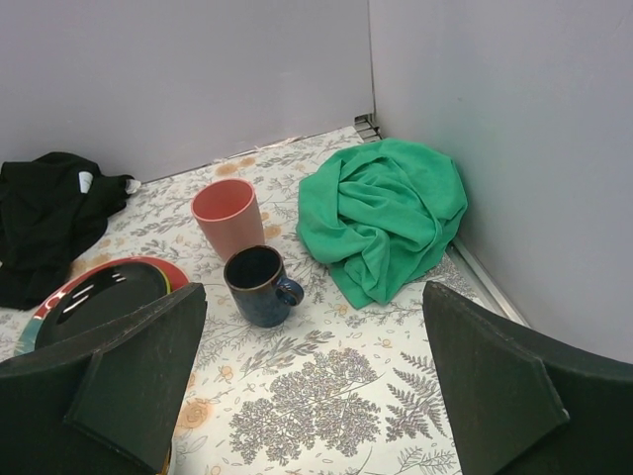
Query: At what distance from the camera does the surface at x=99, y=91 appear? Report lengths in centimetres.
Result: ~62.1 centimetres
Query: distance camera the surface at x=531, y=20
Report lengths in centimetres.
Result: ~32.2 centimetres
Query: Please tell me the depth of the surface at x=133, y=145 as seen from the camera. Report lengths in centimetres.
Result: ~69.4 centimetres
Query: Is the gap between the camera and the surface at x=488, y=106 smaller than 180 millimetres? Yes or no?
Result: no
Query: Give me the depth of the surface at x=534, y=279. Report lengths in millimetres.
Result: ~413 millimetres
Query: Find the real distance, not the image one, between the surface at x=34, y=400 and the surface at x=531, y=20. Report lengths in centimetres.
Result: ~40.4 centimetres
